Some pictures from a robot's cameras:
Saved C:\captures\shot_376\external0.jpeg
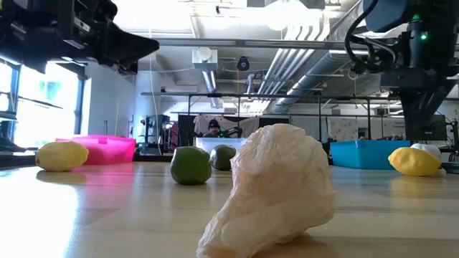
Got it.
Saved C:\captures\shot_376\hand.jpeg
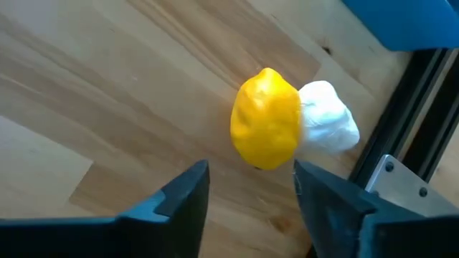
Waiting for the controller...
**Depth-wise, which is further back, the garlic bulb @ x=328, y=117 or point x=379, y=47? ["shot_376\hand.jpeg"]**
point x=379, y=47

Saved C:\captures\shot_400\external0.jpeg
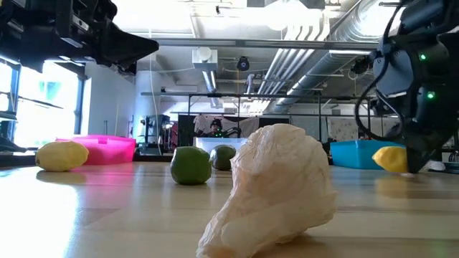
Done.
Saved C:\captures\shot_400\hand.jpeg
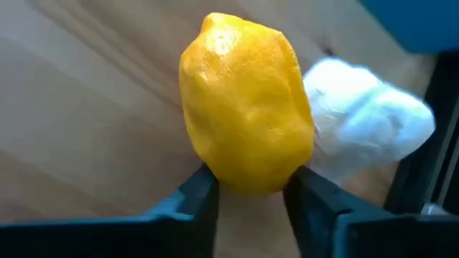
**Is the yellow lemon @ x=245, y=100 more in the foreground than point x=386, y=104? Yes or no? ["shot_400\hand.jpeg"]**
yes

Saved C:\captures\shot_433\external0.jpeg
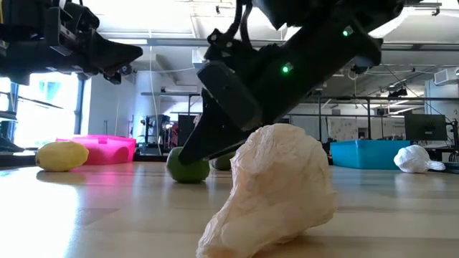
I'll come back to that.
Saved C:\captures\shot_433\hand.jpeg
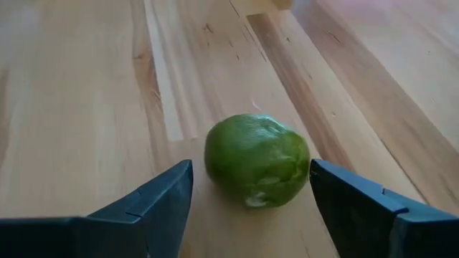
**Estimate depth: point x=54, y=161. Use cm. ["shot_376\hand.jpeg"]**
15.6

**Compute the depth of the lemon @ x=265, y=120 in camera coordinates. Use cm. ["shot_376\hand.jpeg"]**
15.8

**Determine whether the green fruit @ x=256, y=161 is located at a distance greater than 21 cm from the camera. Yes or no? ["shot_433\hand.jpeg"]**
no

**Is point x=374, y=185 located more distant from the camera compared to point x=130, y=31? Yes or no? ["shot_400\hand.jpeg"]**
yes

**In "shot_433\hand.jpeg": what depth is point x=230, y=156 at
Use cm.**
10.1

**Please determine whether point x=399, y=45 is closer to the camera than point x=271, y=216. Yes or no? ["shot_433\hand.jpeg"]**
no

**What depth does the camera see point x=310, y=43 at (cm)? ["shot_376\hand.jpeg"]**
21.1

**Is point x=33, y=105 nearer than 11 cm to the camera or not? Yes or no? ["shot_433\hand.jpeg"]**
no

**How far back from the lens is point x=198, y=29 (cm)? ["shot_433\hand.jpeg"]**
19.8

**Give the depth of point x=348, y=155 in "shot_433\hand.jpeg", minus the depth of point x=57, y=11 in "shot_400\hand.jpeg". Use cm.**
4.4

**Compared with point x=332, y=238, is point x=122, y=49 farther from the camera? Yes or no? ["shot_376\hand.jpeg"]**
yes

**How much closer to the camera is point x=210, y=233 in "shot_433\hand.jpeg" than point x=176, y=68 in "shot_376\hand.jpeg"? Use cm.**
5.8

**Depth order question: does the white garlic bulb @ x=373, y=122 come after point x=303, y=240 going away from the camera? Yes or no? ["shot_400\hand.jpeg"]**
yes

